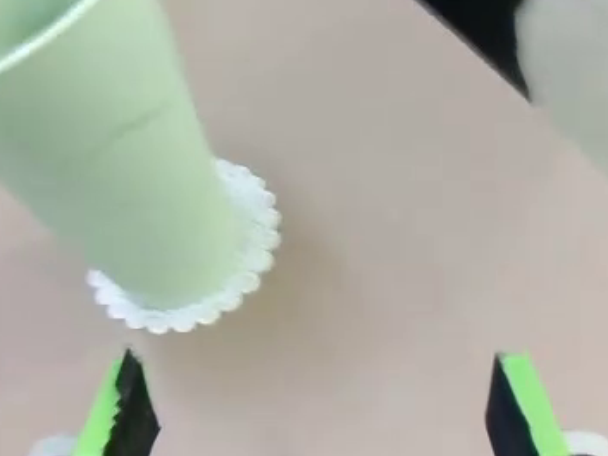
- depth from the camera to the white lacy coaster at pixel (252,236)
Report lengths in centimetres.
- Around 29.5 centimeters.
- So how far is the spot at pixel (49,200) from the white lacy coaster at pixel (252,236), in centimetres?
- Around 11.5 centimeters.
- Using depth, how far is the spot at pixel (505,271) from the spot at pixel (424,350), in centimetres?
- Around 5.0 centimeters.
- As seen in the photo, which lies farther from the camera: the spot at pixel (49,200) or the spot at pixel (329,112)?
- The spot at pixel (329,112).
